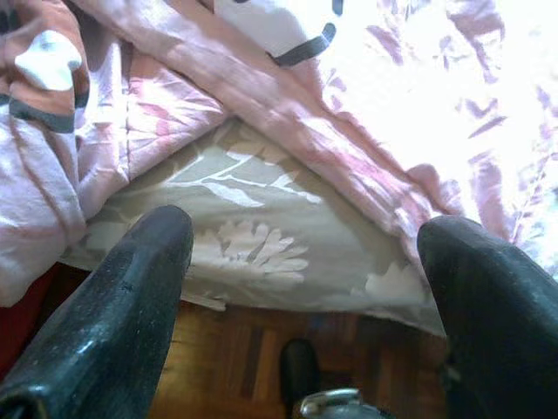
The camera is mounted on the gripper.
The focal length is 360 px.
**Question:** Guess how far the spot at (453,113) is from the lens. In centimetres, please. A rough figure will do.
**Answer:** 28 centimetres from the camera.

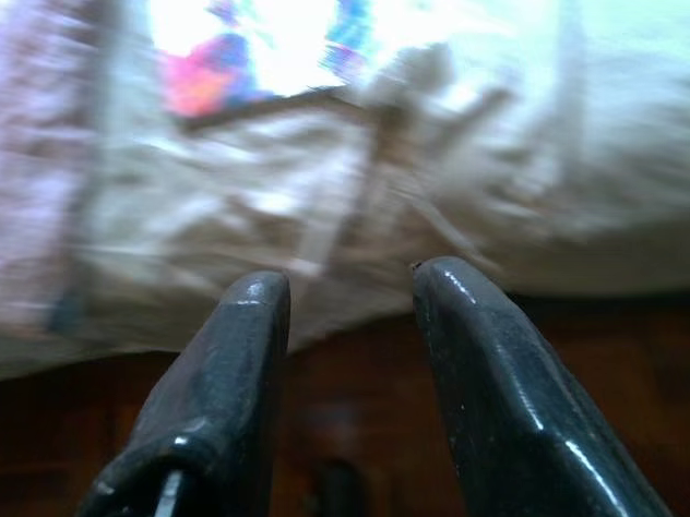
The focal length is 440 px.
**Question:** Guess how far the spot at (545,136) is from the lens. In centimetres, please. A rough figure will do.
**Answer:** 33 centimetres from the camera.

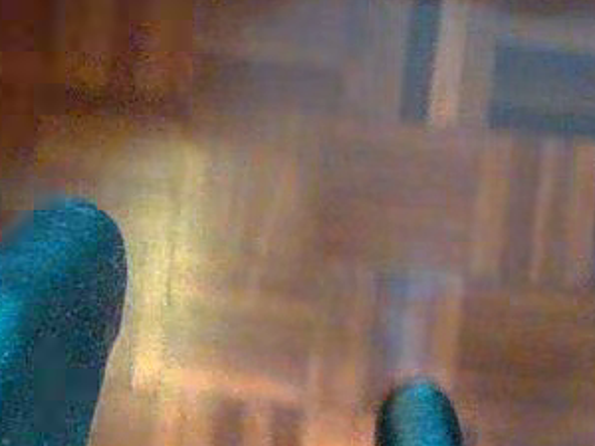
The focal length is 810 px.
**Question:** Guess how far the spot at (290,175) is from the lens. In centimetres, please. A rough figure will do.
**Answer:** 69 centimetres from the camera.

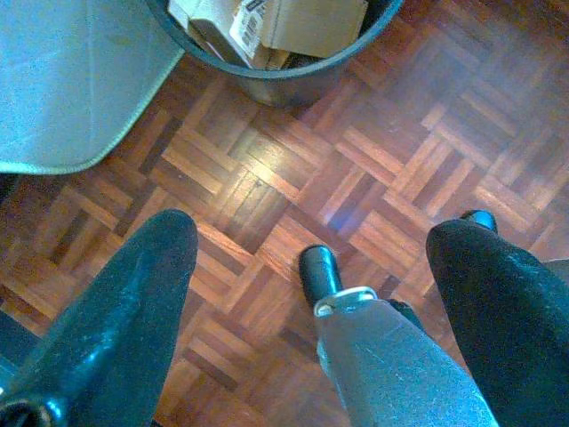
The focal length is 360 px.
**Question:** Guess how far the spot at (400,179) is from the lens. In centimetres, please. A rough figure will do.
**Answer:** 64 centimetres from the camera.

